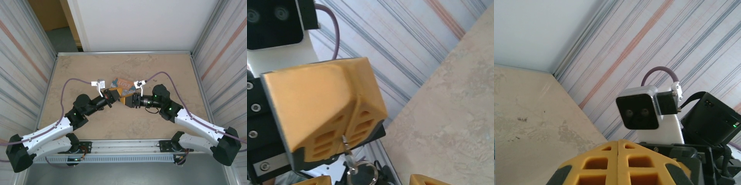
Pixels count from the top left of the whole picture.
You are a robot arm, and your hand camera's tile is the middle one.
With respect to the gripper, is the small silver key located at (347, 147) located on the left or on the right? Answer in a sentence.
The lateral correction needed for the small silver key located at (347, 147) is to the left.
